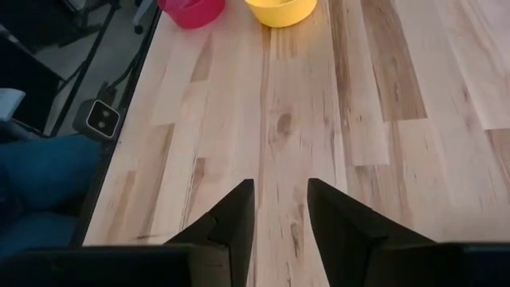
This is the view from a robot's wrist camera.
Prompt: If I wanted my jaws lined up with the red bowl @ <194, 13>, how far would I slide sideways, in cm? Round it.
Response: Left 12 cm

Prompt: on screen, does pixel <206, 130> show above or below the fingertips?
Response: Above

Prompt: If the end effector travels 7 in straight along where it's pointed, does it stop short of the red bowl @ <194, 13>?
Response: Yes

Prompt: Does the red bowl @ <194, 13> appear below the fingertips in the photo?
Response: No

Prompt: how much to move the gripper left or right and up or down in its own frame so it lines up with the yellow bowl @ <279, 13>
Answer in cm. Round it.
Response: Right 2 cm / up 10 cm

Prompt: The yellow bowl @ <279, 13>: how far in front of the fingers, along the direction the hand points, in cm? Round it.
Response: Approx. 31 cm

